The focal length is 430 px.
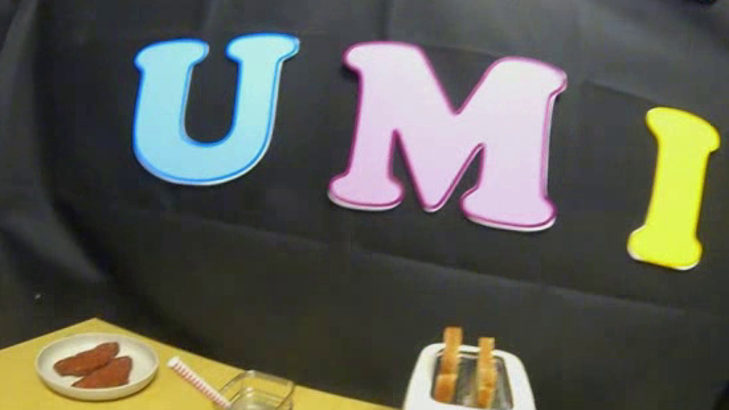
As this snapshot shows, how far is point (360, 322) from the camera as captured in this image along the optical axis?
659mm

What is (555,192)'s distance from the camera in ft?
2.02

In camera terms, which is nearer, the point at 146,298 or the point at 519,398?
the point at 519,398

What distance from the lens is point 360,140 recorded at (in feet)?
2.17

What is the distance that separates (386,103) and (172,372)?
0.60 metres

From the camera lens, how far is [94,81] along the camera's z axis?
2.546 ft

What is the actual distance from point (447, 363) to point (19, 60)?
1252mm

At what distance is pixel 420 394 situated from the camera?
0.35m

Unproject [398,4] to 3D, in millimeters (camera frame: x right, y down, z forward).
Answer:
(67, -396, 670)

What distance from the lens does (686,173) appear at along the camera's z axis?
0.58 meters

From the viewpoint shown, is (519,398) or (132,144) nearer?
(519,398)

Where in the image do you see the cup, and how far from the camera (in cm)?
(253,405), 42.1 cm

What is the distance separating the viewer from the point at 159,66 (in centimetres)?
73.7

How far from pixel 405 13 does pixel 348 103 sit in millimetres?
212

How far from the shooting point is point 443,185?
639 millimetres

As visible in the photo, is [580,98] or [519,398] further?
[580,98]

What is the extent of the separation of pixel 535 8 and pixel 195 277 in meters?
0.81

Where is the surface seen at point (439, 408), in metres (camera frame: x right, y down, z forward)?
(0.068, 0.192, 0.323)
